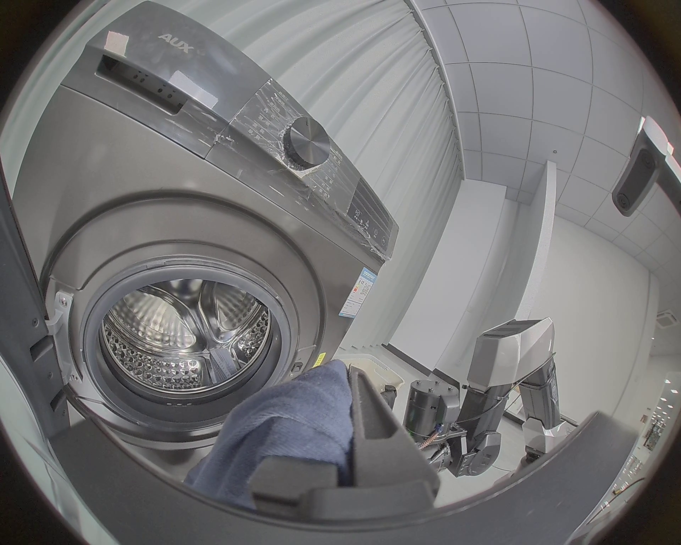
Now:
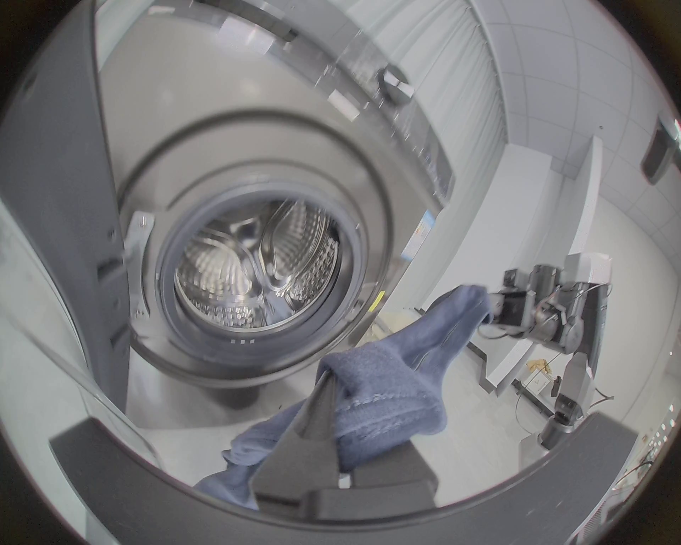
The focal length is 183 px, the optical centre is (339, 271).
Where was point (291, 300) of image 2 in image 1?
[236, 355]
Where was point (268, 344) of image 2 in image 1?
[204, 409]
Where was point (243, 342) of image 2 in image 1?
[179, 404]
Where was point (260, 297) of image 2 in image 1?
[205, 351]
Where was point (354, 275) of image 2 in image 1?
[284, 343]
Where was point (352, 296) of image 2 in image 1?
[286, 362]
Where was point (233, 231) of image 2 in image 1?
[173, 284]
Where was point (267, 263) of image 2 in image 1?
[209, 317]
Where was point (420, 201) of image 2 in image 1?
[355, 259]
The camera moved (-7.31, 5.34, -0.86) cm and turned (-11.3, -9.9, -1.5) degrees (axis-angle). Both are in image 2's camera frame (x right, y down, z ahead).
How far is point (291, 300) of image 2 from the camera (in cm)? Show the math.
Match in image 1: (236, 355)
Lens distortion: too large to triangulate
Depth ≈ 61.0 cm
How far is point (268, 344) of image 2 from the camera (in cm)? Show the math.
Match in image 1: (204, 409)
Lens distortion: too large to triangulate
Depth ≈ 35.6 cm
